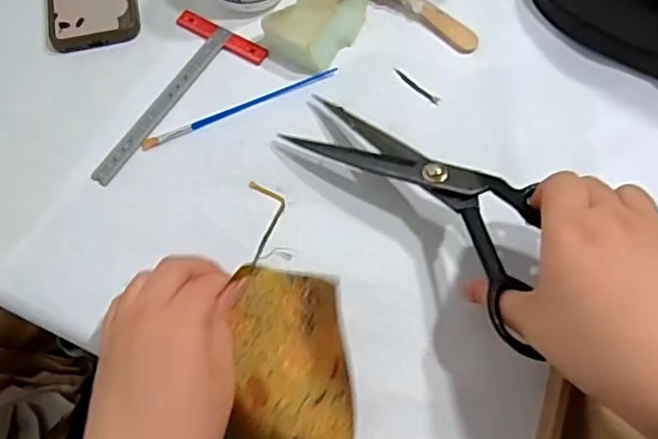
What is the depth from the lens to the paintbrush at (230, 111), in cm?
48.8
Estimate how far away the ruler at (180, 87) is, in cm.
49.6
